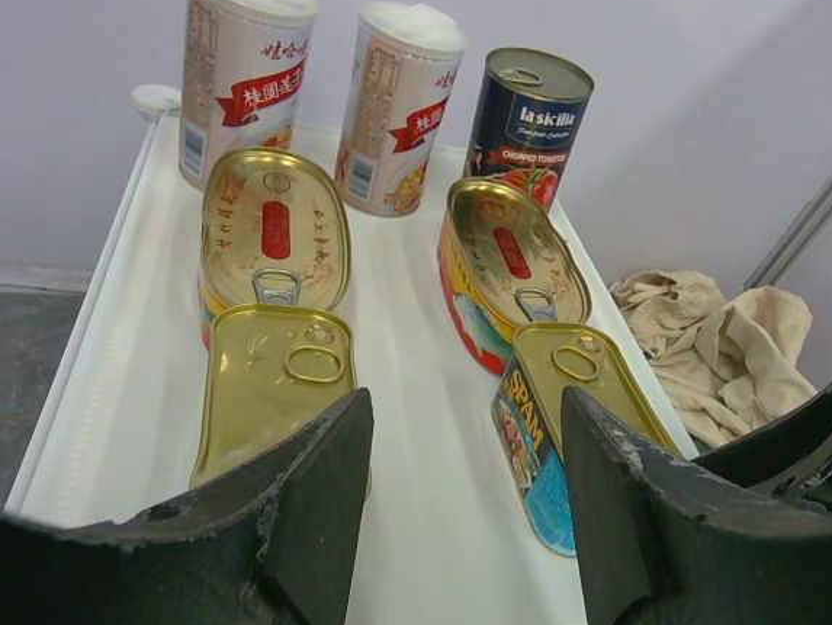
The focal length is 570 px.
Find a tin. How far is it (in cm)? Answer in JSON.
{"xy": [501, 250], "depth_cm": 33.8}
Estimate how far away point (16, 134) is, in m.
0.537
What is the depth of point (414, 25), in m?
0.326
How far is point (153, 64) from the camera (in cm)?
52.1
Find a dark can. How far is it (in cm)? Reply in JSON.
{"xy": [533, 90], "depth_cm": 35.5}
